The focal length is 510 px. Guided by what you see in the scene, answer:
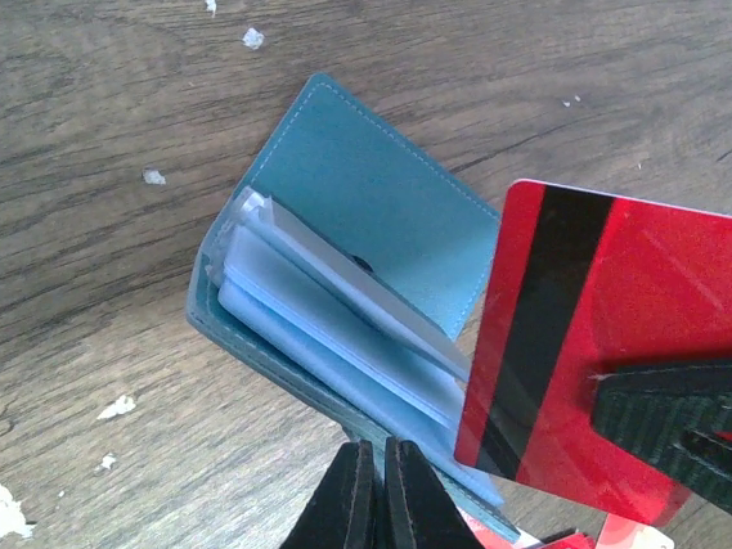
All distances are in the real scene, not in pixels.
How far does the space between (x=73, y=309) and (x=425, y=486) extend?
13.2 centimetres

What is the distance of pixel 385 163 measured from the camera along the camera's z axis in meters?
0.199

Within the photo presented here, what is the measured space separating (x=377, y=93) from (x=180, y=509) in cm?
16.9

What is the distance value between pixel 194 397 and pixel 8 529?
6.2 centimetres

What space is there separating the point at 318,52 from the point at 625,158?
16.9 centimetres

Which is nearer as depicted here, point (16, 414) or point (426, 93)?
point (16, 414)

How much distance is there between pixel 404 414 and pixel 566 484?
4.3 centimetres

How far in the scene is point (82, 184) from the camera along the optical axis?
0.160 metres

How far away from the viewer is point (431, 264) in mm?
204

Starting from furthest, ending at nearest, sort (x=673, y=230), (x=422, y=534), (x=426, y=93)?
(x=426, y=93) → (x=673, y=230) → (x=422, y=534)

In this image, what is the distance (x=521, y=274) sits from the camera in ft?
0.305

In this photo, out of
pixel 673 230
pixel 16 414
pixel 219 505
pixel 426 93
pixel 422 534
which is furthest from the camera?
pixel 426 93

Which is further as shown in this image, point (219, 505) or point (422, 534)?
point (219, 505)

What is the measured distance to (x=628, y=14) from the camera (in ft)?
0.880

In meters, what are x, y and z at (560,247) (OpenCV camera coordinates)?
(0.034, -0.005, 0.088)

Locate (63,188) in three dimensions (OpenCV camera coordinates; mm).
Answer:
(-94, -27, 158)

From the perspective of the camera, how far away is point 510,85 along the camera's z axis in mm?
232

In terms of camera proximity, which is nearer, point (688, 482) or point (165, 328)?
point (688, 482)

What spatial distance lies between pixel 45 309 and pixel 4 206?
0.033 m

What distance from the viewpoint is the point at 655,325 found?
90mm

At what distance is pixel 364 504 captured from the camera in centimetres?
6.9

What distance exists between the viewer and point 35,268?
0.153m

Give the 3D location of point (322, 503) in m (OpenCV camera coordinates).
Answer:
(-0.006, 0.031, 0.067)
